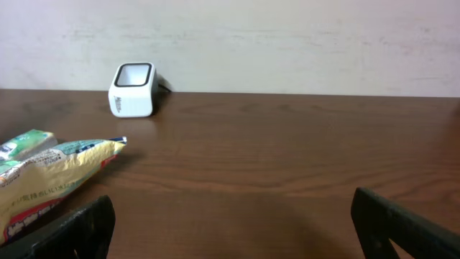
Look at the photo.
Prompt: Give me the depth of the package near column 39, row 180. Answer in centimetres. Roughly is fine. Reply in plain English.
Response: The camera's distance to the package near column 39, row 180 comes out to 25 centimetres.

Prompt: how much do we shift the wrist sideways to center the fingers on the package near column 39, row 180
Answer in centimetres. Roughly is fine. Reply in plain English.
Response: The arm's lateral step to align the jaws with the package near column 39, row 180 is 20 centimetres left.

